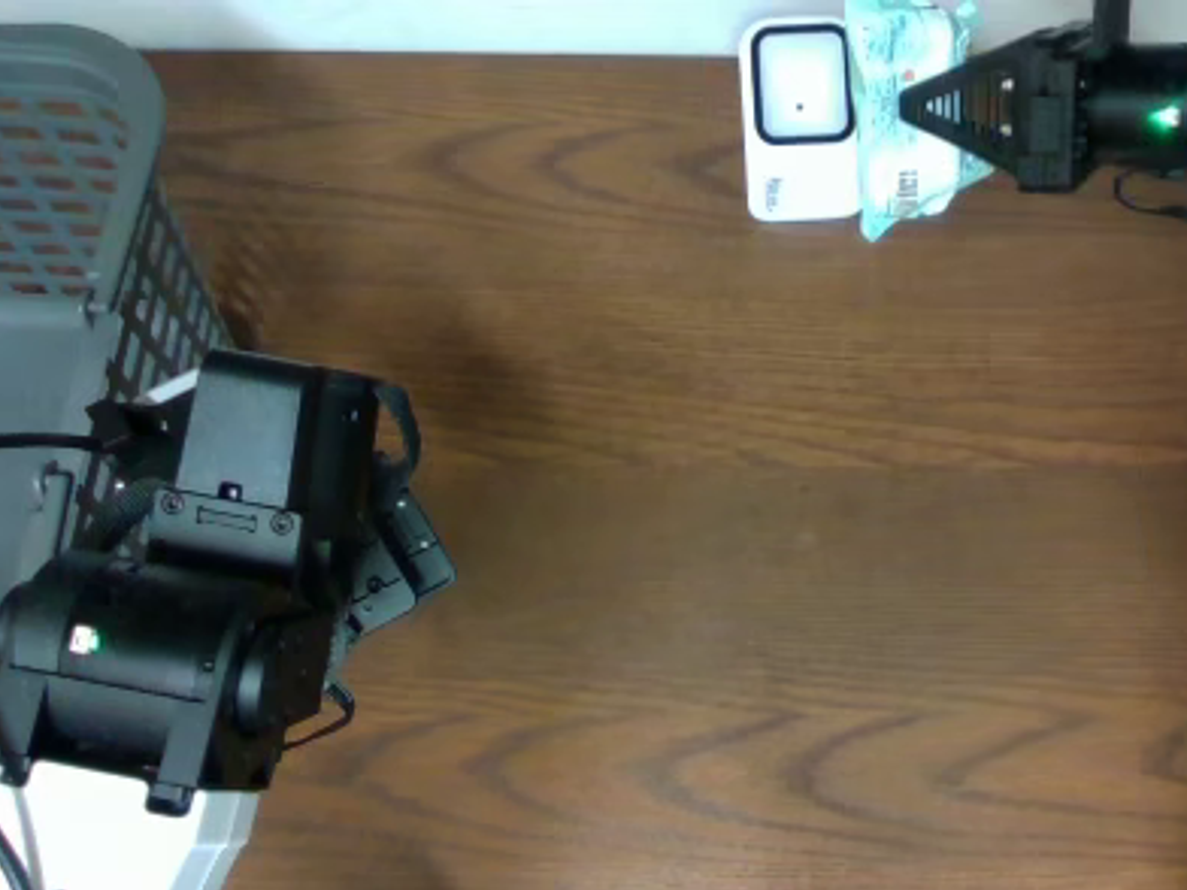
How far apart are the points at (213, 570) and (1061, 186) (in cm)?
42.1
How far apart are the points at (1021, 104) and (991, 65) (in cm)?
2.4
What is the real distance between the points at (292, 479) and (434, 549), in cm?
15.2
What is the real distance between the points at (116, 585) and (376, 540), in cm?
17.9
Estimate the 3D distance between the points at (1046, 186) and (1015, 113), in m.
0.053
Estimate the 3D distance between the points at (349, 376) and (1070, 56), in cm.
36.2
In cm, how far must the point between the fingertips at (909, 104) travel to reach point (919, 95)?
1.0
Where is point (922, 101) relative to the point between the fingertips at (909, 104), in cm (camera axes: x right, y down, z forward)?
0.5, 0.1, -0.9
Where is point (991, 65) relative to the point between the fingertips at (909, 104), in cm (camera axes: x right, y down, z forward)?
3.5, -0.6, -4.4
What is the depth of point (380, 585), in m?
0.593
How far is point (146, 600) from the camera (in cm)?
41.1
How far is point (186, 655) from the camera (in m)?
0.403
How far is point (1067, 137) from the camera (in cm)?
64.5
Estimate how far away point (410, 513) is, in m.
0.612
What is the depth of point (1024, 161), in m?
0.662
